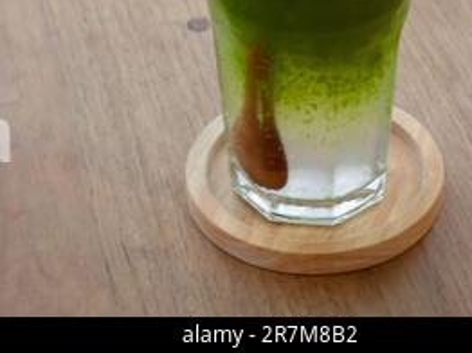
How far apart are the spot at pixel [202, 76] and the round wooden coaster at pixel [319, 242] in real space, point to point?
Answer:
It comes to 12.1 centimeters.
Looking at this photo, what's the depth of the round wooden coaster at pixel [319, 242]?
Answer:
83.7 centimeters or so.
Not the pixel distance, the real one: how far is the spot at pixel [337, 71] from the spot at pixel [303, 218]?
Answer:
About 6.5 centimeters, straight-line.
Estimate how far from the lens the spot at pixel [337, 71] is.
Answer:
Maybe 82.1 centimeters.
